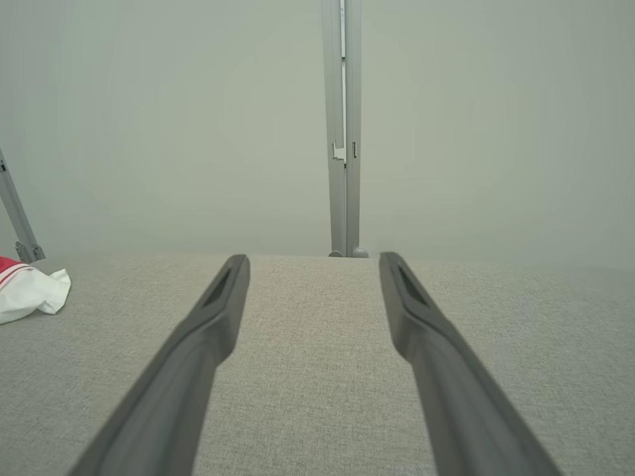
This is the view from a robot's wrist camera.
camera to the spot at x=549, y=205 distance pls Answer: 28.1 in
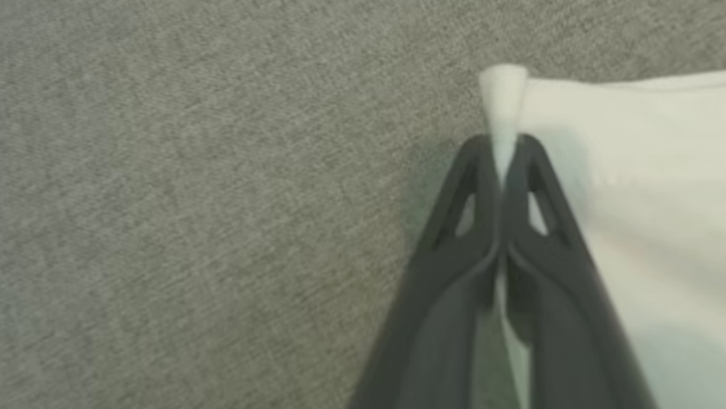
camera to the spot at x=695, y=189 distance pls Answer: 4.5 in
